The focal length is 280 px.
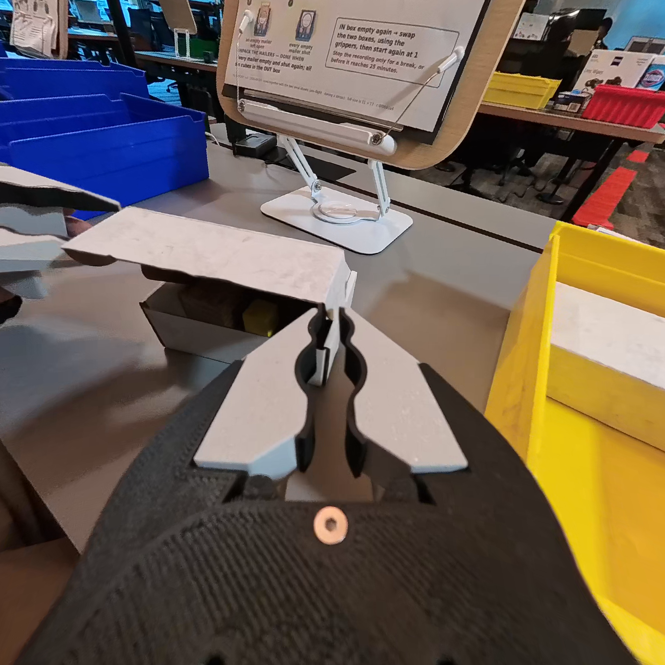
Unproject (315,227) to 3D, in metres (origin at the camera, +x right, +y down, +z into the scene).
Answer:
(-0.026, -0.164, 0.434)

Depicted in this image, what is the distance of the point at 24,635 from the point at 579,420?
430mm

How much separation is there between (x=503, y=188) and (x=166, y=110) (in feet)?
10.817

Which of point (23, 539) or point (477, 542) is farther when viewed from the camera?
point (23, 539)

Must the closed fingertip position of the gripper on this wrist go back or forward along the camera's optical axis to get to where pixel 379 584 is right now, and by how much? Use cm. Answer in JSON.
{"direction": "back", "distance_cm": 10.9}

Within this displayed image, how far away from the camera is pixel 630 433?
0.226m

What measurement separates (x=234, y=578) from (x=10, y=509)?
360mm

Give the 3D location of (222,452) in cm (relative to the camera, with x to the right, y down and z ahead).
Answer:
(-2.6, 2.8, 6.6)

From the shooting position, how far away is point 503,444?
0.068 metres

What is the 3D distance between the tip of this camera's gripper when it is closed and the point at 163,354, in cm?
18.4

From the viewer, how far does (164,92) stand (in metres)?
3.739

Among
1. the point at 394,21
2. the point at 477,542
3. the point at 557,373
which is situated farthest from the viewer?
the point at 394,21

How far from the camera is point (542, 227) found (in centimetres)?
51.2

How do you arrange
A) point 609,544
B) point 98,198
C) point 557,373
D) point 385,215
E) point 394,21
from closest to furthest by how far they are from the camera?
point 609,544
point 98,198
point 557,373
point 394,21
point 385,215

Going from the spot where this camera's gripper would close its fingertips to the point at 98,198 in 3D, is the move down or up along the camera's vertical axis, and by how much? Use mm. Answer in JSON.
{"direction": "up", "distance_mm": 84}

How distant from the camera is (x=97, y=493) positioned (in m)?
0.174

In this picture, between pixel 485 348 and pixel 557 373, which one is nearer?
pixel 557 373

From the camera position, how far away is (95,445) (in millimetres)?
193

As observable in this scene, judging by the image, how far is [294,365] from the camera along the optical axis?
0.092m

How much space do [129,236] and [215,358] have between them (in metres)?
0.114

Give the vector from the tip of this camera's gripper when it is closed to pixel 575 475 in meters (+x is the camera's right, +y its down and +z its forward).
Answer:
(0.176, 0.118, 0.050)

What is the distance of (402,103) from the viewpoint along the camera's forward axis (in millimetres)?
275

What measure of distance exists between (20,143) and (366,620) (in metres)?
0.497

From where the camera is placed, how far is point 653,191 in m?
3.256

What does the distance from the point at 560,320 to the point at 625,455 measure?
0.112 metres

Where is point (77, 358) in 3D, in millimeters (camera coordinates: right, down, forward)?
(-219, 22, 240)

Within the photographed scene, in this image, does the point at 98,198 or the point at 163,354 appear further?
the point at 163,354
